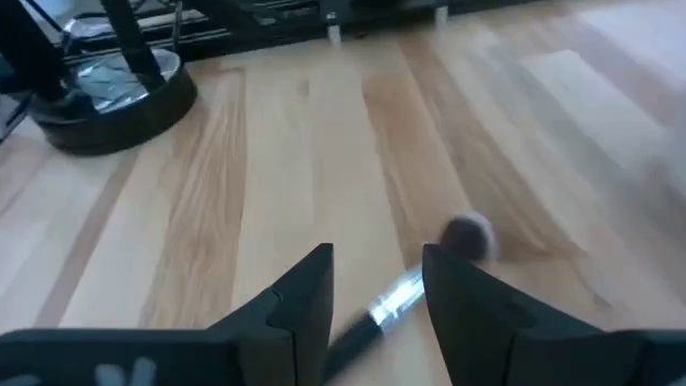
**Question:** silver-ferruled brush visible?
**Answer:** Yes

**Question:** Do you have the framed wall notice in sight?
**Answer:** No

